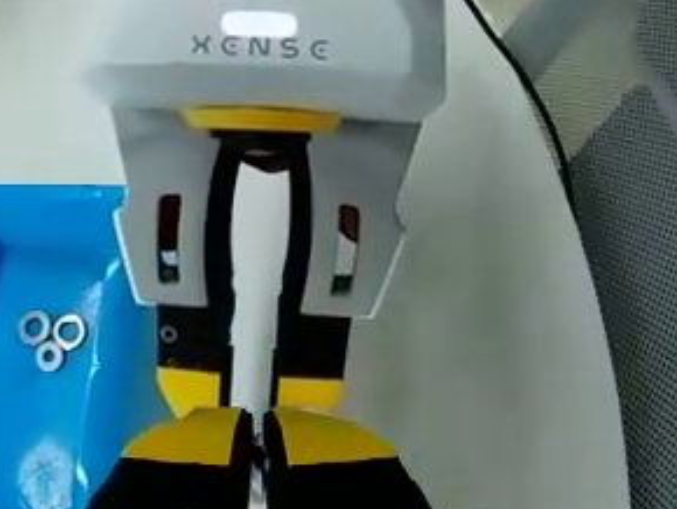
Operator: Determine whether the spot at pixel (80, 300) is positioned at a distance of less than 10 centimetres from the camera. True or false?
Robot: False.
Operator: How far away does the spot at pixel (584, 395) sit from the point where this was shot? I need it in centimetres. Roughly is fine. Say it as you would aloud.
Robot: Twenty-three centimetres.
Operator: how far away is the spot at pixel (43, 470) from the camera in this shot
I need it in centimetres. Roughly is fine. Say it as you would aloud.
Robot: Nineteen centimetres.
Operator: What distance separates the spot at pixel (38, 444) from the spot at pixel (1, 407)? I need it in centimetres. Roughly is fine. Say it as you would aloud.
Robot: Three centimetres.
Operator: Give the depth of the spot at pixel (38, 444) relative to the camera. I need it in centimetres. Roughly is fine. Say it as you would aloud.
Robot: Nineteen centimetres.
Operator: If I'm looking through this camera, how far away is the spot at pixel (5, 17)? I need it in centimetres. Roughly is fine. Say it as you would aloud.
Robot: Thirty-four centimetres.
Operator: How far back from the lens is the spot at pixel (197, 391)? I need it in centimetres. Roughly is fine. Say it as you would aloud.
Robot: Fifteen centimetres.
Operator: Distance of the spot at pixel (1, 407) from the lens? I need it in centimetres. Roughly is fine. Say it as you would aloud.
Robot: Twenty centimetres.
